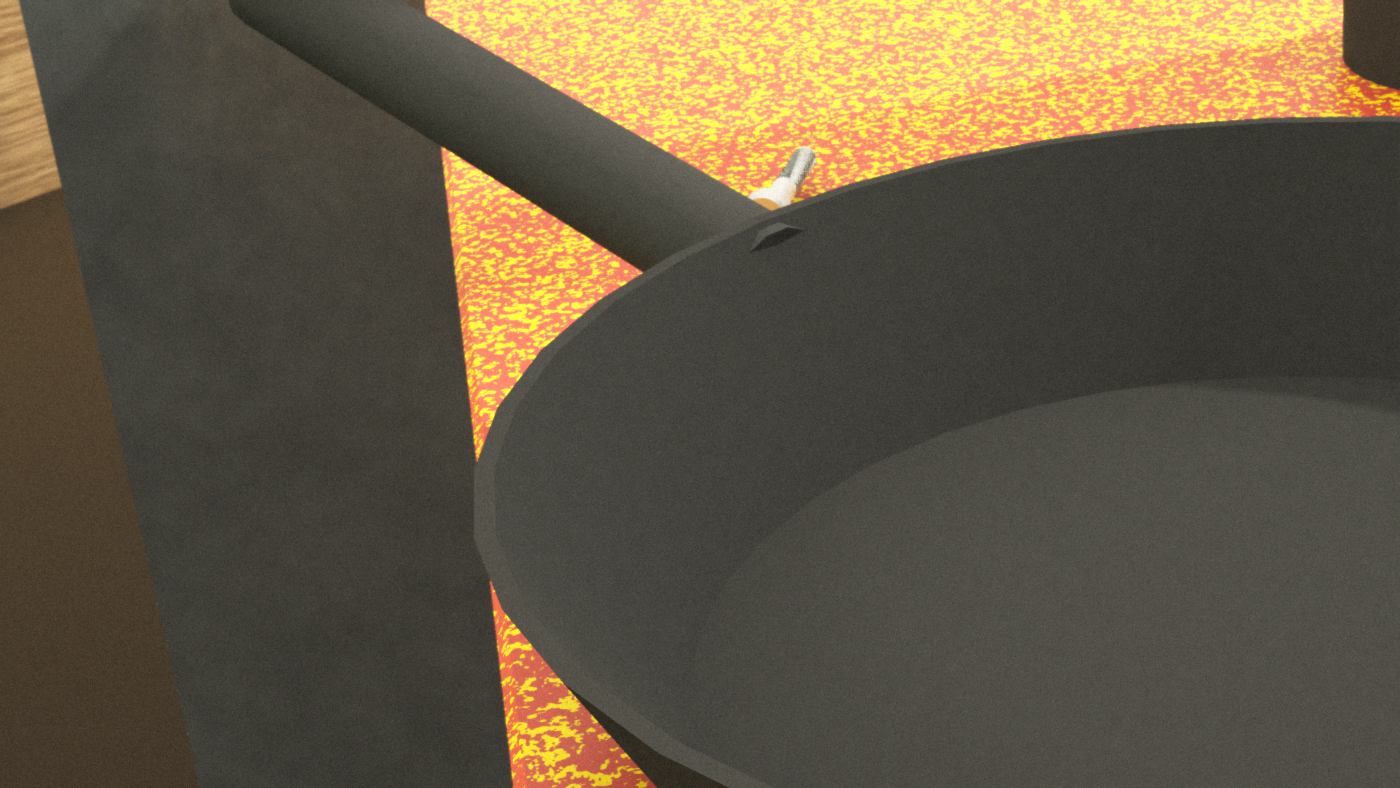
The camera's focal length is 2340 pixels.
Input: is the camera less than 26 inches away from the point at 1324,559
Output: yes
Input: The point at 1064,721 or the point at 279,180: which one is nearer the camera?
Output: point at 1064,721
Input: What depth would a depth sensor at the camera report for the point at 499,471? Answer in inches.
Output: 13.3
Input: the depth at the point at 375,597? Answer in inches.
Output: 60.7
